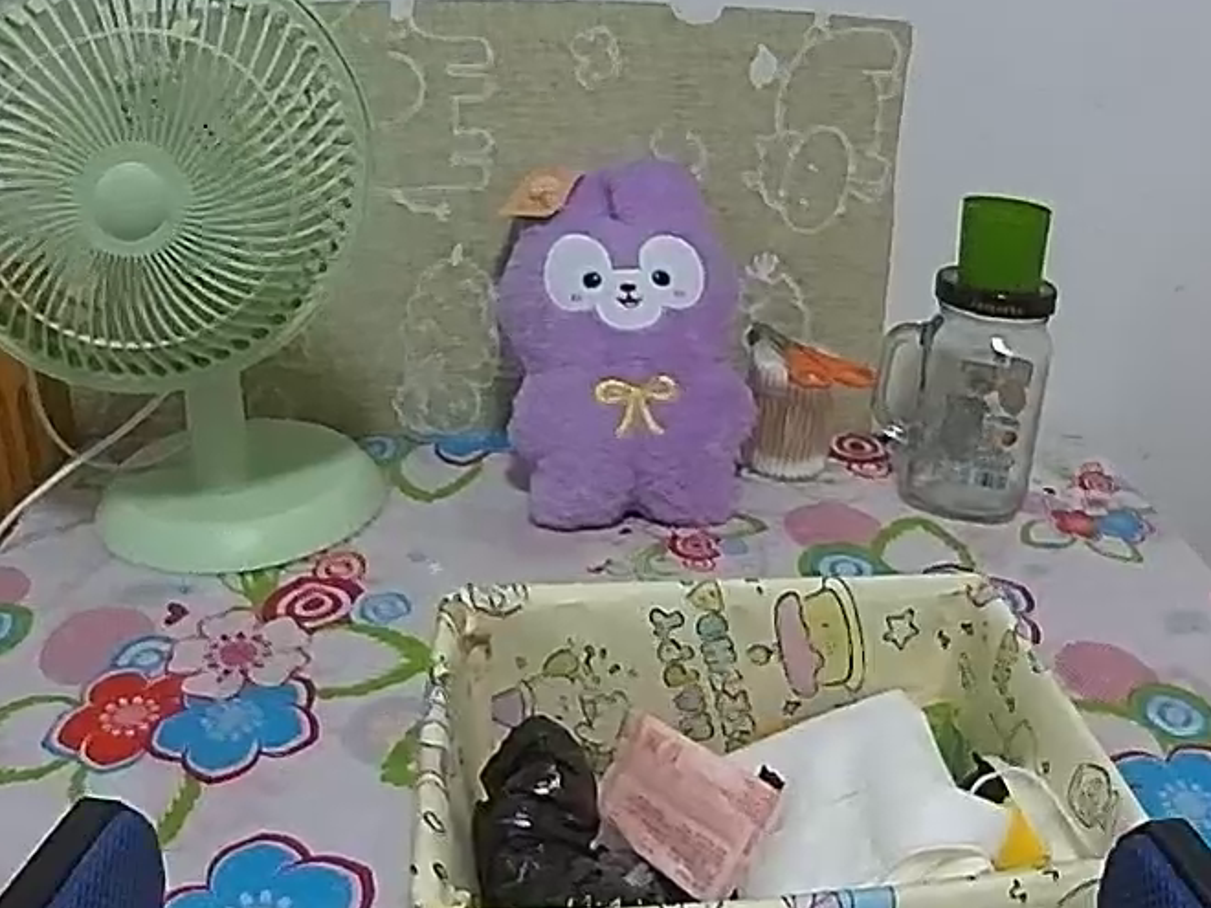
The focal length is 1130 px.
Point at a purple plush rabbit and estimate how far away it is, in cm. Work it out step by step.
Position in the image: (617, 294)
Endpoints: (517, 357), (732, 335)
Span in the image = √((732 − 517)² + (357 − 335)²) = 216 px
Physical span ≈ 12.3 cm
Depth = focal length × physical span / span in the image = 1130 × 12.3 / 216 = 64.3 cm
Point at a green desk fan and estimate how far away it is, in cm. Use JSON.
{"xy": [149, 129], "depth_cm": 44.0}
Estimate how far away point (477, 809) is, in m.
0.320
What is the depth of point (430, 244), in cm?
70.2
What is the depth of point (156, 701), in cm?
47.1
